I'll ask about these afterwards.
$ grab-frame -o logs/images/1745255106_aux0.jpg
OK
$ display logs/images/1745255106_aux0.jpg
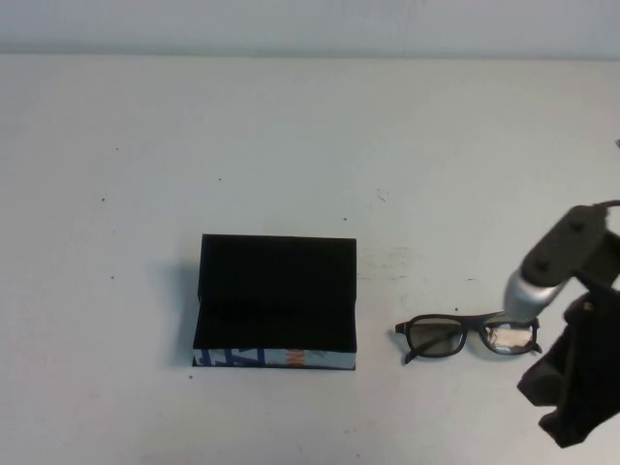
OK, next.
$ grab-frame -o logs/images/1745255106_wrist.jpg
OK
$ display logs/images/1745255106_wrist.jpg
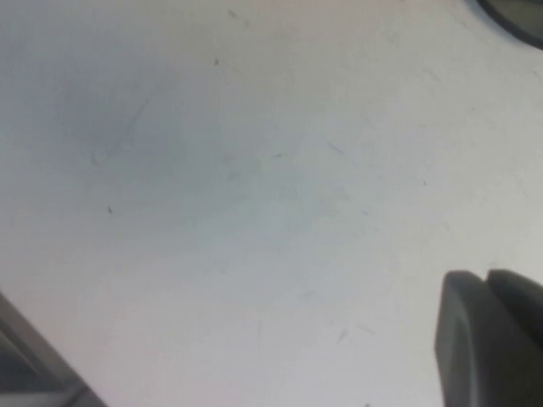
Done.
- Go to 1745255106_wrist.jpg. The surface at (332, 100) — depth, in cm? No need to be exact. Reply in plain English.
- Around 27 centimeters.
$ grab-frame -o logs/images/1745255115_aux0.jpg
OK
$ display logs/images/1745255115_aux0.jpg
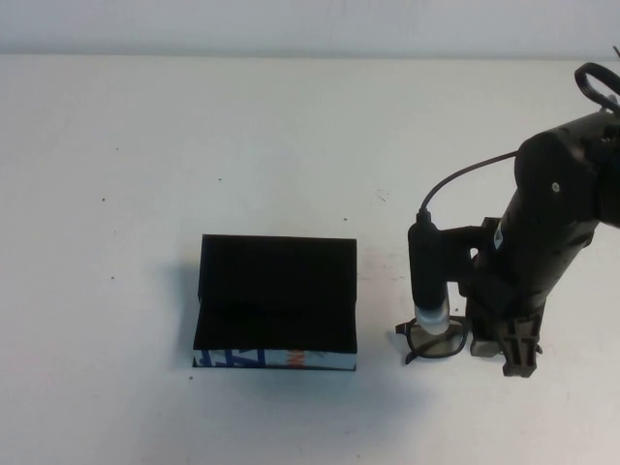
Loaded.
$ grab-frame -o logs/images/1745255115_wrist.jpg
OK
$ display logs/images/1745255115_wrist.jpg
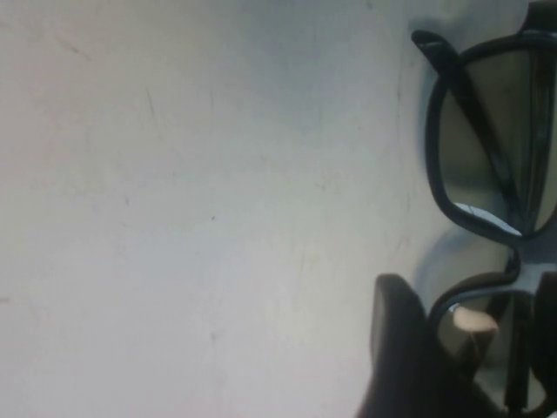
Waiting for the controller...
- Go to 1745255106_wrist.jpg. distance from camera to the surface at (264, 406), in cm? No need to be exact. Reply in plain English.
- I'd estimate 27 centimeters.
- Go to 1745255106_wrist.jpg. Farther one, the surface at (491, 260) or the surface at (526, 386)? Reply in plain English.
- The farther one is the surface at (491, 260).
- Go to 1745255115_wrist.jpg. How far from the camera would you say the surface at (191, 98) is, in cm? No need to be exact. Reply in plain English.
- About 16 centimeters from the camera.
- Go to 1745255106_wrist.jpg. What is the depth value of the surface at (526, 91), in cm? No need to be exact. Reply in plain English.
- It's about 26 centimeters away.
